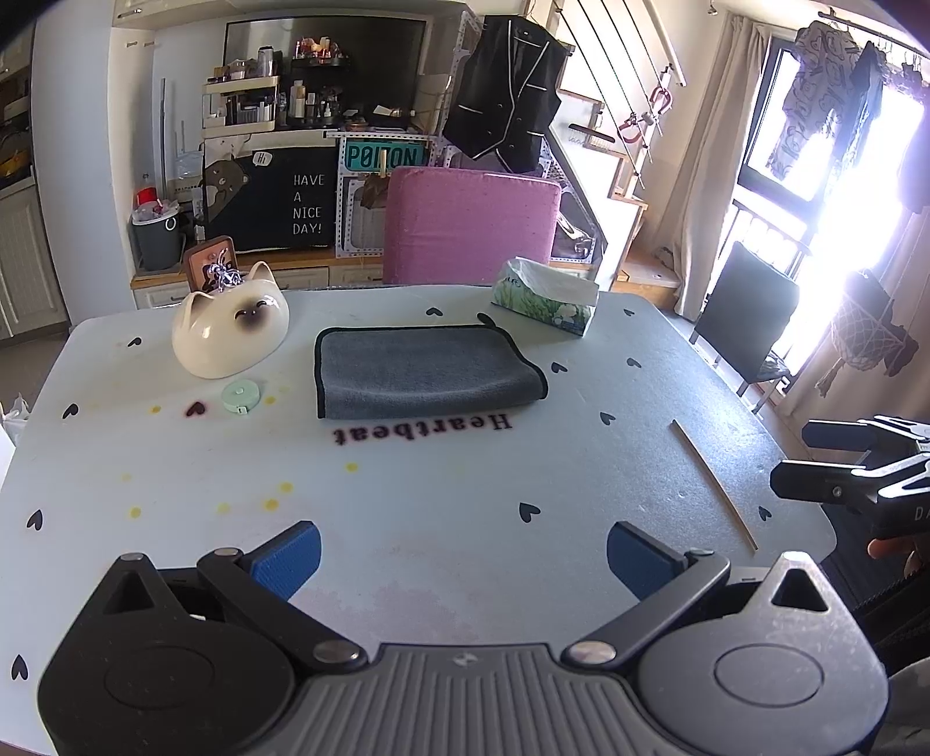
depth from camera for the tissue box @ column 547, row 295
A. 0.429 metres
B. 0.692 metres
B. 0.692 metres

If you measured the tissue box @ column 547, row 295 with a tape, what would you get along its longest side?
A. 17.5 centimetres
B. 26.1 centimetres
A. 17.5 centimetres

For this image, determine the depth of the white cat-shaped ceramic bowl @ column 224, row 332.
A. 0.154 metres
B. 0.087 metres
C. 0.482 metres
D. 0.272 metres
C. 0.482 metres

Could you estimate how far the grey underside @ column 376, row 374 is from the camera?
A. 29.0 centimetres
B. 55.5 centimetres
B. 55.5 centimetres

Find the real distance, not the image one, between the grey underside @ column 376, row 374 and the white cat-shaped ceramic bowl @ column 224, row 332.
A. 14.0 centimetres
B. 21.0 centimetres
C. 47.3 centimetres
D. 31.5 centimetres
B. 21.0 centimetres

